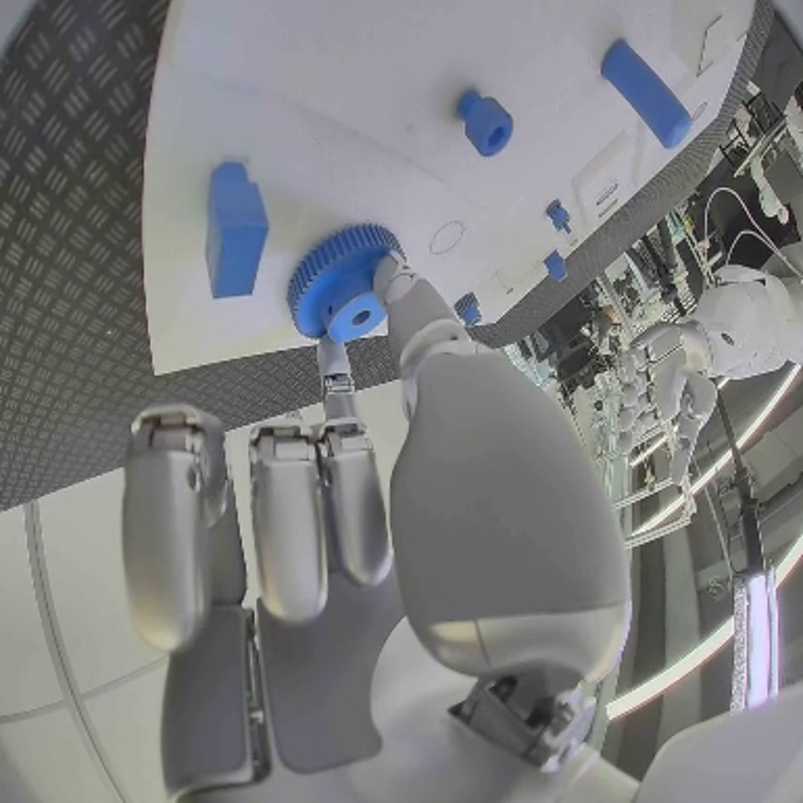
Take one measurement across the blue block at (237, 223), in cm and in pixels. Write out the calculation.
Real span ≈ 3.2 cm
Opposite edges: (237, 161), (237, 295)
Span in pixels = 295 - 161 = 134 px
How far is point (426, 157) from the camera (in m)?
0.10
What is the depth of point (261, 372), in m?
0.18
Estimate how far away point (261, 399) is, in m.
0.21
